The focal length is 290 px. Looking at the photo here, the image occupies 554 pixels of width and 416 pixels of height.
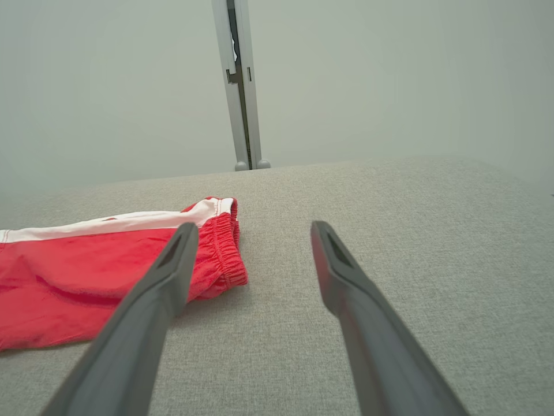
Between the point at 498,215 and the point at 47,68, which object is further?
the point at 47,68

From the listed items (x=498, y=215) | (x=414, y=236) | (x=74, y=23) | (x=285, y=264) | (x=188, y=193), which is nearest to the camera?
(x=285, y=264)

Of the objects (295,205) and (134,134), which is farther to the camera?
(134,134)

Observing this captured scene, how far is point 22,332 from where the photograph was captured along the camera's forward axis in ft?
0.697

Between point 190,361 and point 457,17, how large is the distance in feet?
2.971

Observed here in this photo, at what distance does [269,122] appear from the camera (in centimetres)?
82.1

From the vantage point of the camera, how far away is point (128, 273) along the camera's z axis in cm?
25.6

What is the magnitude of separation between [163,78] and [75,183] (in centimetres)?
47.1

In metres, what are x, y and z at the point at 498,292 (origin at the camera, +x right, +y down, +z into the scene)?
(0.183, 0.070, 0.253)

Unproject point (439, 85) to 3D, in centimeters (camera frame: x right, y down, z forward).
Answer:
(42.4, -32.2, 78.7)

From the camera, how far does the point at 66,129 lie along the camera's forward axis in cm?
79.4

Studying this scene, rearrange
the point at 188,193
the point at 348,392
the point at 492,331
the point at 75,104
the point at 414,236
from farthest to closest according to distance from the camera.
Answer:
the point at 75,104, the point at 188,193, the point at 414,236, the point at 492,331, the point at 348,392

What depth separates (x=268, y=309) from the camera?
245mm

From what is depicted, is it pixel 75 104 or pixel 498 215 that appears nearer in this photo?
pixel 498 215

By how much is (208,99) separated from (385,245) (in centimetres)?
66.0

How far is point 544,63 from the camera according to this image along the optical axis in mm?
762

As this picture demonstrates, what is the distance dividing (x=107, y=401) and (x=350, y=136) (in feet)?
2.847

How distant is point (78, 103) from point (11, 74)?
0.647ft

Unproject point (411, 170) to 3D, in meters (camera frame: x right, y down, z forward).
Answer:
(0.205, -0.057, 0.460)

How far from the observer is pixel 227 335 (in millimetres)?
227

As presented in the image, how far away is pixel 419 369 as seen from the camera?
6.1cm

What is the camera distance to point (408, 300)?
248mm

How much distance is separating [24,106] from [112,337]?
3.434 ft
